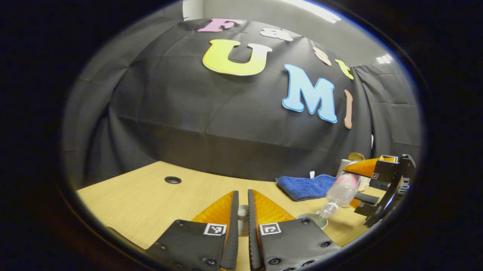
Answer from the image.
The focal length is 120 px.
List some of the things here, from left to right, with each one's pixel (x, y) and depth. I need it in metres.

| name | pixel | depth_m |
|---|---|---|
| yellow letter U | [216, 58] | 0.463 |
| blue towel | [299, 189] | 0.367 |
| blue letter M | [299, 83] | 0.536 |

